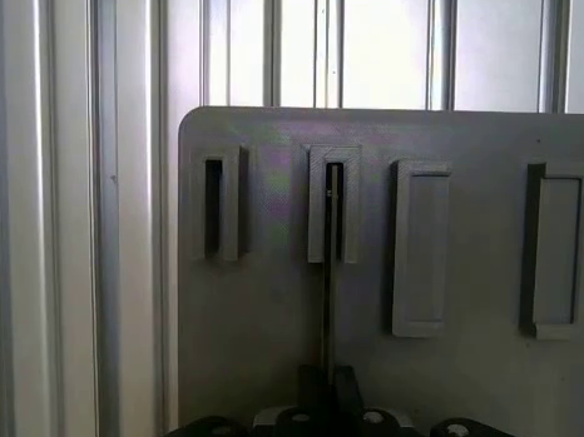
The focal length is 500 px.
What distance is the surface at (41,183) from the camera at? Its depth is about 17.7 centimeters.
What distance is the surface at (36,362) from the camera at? Its depth is about 17.9 centimeters.
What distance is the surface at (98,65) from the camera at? Its depth is about 17.7 centimeters.
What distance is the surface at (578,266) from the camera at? Its depth is about 16.2 centimeters.
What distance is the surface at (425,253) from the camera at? Its depth is about 16.3 centimeters.
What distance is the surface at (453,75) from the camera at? Its depth is about 17.5 centimeters.
